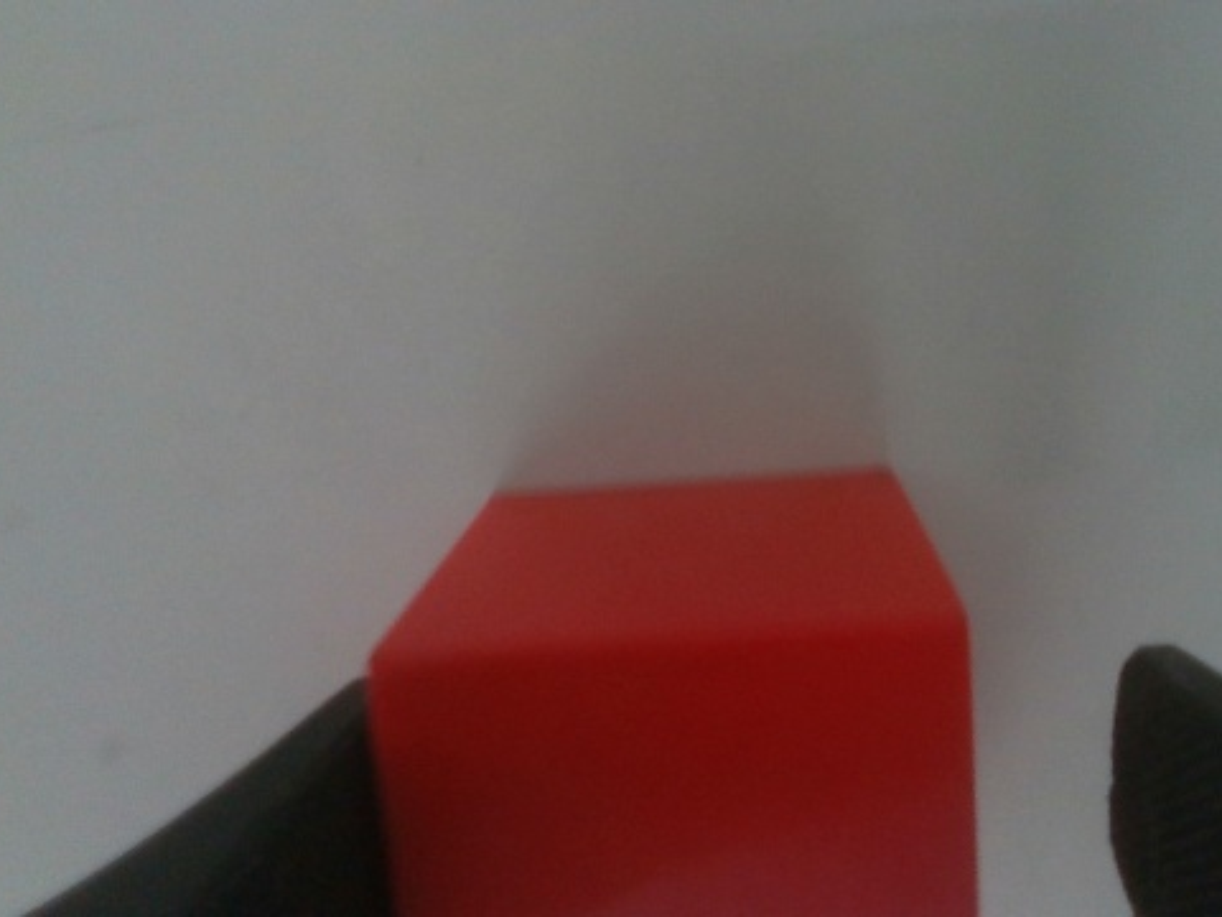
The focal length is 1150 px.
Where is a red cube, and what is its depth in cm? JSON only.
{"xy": [675, 689], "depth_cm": 10.1}
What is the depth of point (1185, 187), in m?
0.145
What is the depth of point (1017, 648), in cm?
15.4
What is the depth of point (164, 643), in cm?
15.2
